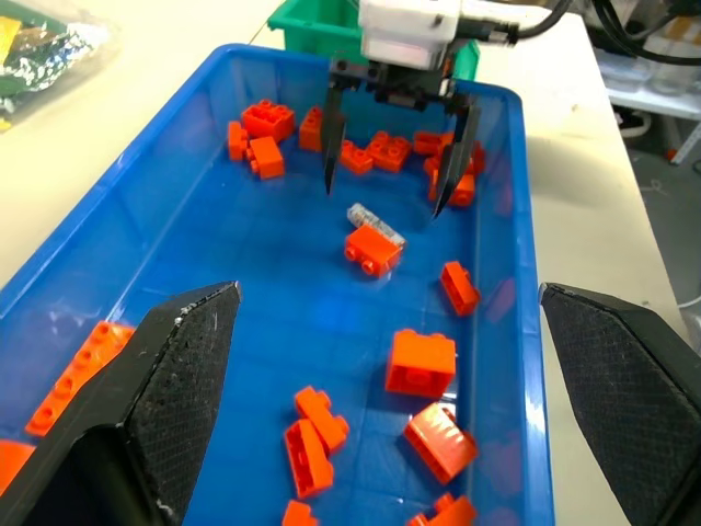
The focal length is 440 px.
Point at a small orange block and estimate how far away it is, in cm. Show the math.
Pixel: (446, 448)
Edge pixels: (421, 458), (457, 426)
Apparent span = √((457 − 421)² + (458 − 426)²) = 48 px
Real span ≈ 2.2 cm
Depth = focal length × real span / apparent span = 440 × 2.2 / 48 = 20.2 cm
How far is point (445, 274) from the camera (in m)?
0.27
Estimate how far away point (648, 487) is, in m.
0.07
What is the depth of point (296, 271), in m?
0.27
